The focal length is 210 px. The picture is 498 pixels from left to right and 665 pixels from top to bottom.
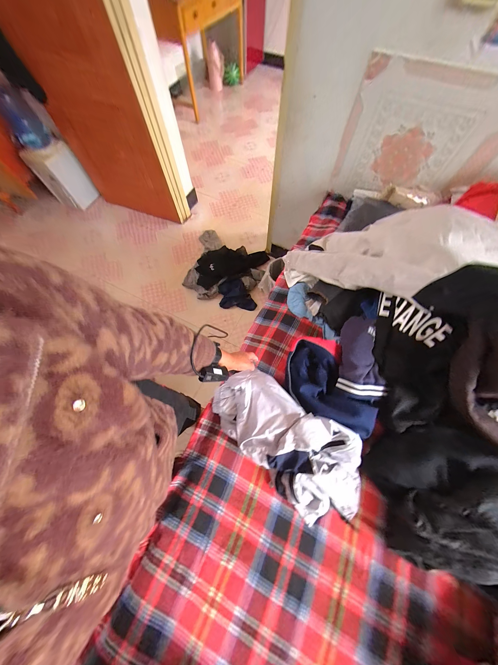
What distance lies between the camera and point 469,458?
20.82 inches

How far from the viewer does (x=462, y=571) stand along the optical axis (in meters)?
0.456

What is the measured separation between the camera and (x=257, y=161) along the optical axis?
5.989 ft

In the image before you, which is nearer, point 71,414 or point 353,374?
point 71,414

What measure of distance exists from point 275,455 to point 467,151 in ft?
3.867

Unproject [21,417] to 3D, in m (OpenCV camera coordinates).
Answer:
(-0.130, 0.049, 0.119)

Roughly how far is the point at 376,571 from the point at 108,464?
0.757 metres

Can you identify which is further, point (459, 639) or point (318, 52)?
point (318, 52)

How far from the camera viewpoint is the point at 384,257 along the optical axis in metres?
0.612

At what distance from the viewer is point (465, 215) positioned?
553 millimetres

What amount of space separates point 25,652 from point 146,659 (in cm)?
61.4

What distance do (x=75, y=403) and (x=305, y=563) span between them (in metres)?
0.723

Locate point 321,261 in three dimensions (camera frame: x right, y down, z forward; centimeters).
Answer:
(26.2, -25.7, 75.7)

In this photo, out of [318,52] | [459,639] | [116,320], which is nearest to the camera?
[116,320]

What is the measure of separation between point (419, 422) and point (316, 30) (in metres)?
1.223

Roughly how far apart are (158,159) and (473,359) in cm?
177.2

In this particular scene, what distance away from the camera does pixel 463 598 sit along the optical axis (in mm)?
498

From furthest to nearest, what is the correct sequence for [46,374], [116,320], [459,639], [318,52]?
[318,52] → [459,639] → [116,320] → [46,374]

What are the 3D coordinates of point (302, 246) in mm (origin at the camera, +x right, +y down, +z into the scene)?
(237, -379, 922)

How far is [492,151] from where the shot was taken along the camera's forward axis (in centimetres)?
69.1

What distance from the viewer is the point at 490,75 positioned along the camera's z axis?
23.33 inches

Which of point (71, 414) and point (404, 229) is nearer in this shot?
point (71, 414)

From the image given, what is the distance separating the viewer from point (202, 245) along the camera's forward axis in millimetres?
1571
